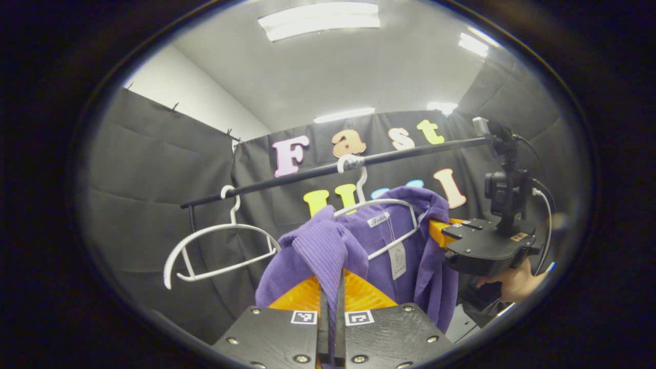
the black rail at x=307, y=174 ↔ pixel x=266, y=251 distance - 80.2cm
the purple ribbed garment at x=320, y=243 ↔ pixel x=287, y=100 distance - 259.6cm
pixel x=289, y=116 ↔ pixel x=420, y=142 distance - 227.1cm
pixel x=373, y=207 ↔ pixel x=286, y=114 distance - 274.0cm
